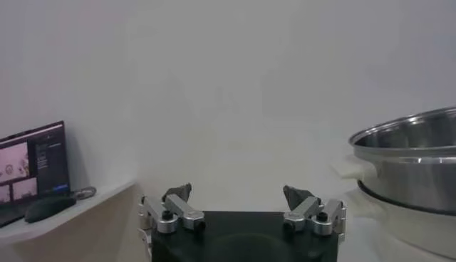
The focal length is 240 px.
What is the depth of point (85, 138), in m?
0.80
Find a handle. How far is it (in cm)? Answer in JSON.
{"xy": [350, 166], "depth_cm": 33.8}
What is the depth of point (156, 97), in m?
0.74
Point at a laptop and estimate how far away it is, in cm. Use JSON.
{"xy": [33, 164], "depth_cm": 79.6}
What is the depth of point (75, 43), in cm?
76.9
